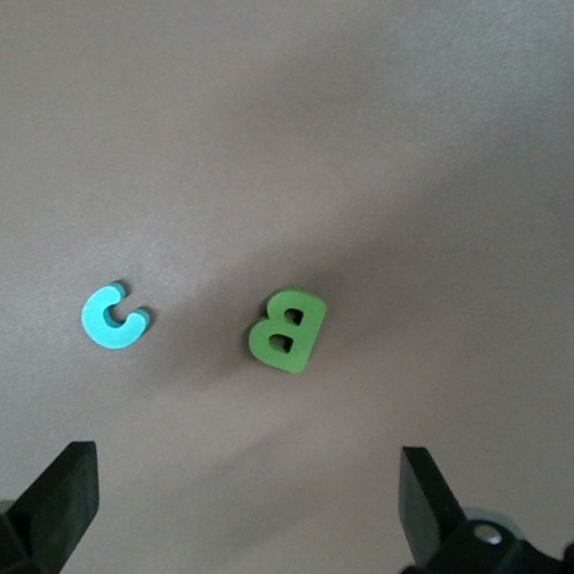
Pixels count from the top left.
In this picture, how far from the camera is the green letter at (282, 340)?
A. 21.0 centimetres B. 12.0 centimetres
A.
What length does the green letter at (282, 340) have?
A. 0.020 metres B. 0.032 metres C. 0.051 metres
B.
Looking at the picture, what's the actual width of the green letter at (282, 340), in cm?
2.3 centimetres
